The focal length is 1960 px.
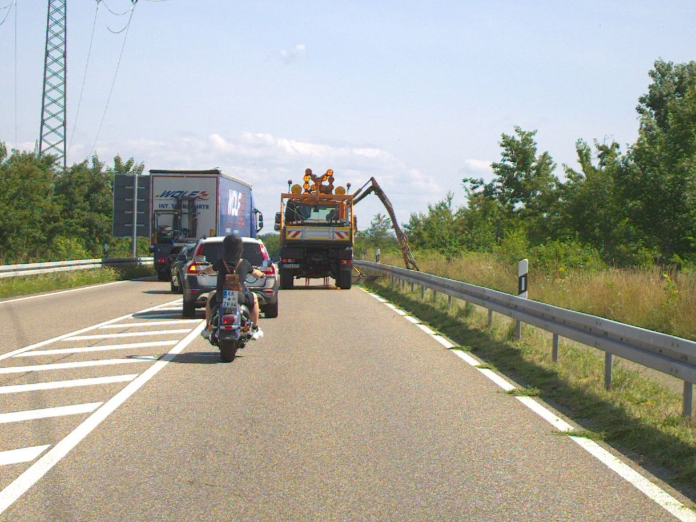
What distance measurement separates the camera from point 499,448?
1418 cm

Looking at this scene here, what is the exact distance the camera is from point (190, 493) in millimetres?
11563

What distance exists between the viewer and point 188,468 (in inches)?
505

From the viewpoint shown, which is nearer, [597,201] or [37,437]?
[37,437]

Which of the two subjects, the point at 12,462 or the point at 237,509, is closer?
the point at 237,509

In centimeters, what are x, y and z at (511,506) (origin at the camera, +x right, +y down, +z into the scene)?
(93, 138, 1113)

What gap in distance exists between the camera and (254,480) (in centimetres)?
1222

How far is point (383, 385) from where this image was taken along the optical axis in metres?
20.1

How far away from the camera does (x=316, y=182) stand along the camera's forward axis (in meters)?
63.4

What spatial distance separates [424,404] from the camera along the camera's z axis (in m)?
17.9

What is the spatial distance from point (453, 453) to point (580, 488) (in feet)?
6.65

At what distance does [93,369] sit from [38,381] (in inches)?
78.1

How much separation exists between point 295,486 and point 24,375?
31.0 ft

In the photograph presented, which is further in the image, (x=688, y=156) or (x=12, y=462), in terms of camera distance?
(x=688, y=156)

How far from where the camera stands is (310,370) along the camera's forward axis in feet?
72.8

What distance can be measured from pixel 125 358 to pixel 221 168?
46919 mm

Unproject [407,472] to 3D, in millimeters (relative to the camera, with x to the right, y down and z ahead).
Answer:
(386, 1358, 12692)

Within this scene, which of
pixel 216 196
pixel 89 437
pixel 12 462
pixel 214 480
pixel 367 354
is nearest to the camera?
pixel 214 480

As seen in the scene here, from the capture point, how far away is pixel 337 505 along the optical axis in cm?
1109

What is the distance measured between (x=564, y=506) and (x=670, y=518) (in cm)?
71

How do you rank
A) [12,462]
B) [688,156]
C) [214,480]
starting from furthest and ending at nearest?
[688,156] → [12,462] → [214,480]

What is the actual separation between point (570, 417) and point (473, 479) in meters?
4.50

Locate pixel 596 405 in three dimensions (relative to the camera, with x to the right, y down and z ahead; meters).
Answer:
(2.21, 1.27, 17.41)
